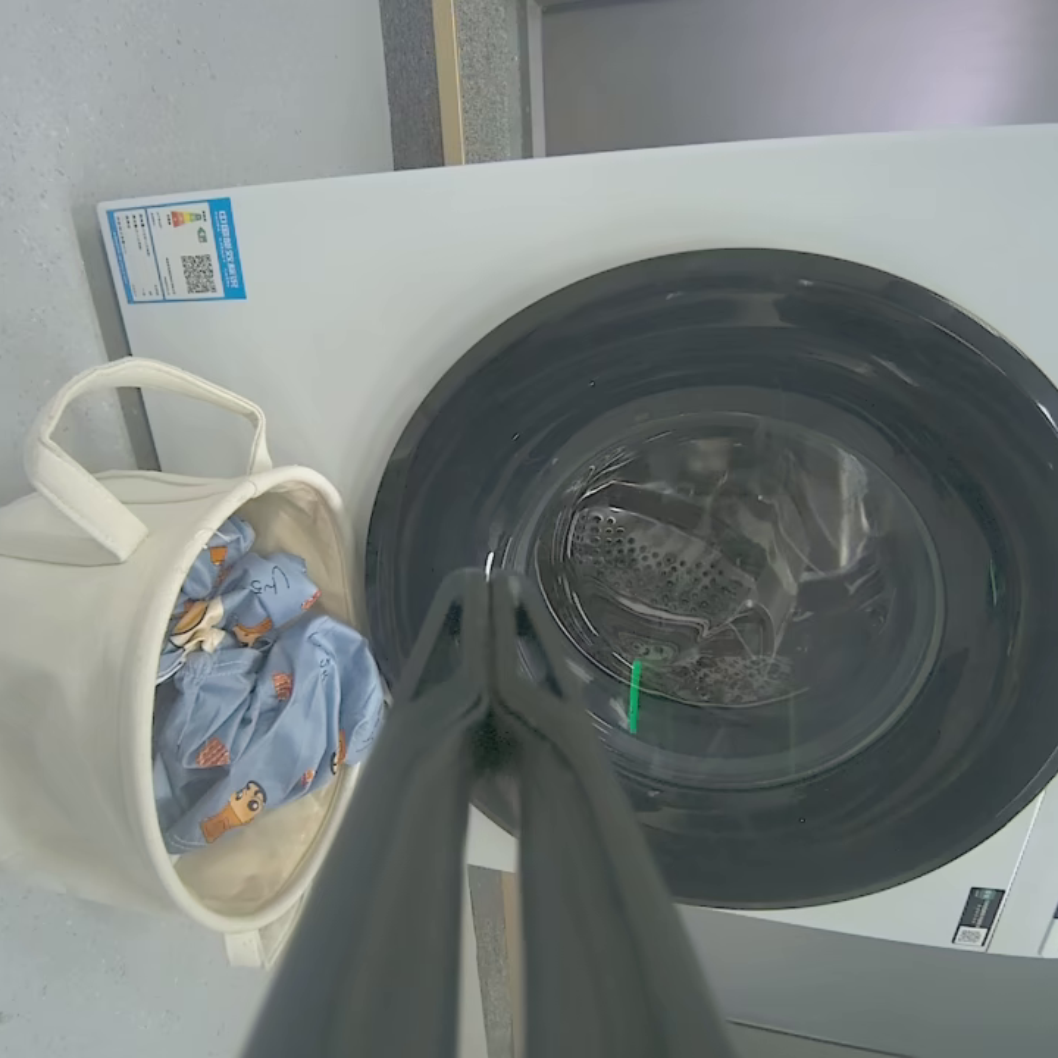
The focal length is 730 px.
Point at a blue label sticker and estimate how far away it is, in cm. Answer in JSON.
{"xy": [177, 240], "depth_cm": 48.9}
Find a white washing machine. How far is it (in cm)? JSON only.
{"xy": [901, 413], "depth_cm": 42.5}
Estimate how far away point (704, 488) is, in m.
0.516
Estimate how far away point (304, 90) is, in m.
0.721
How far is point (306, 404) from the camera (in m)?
0.516
